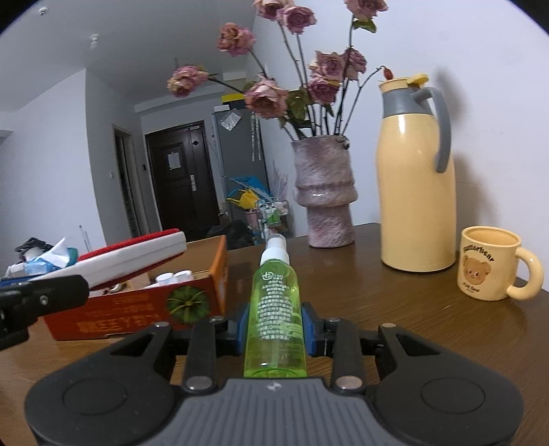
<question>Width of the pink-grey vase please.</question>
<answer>0.134 m</answer>
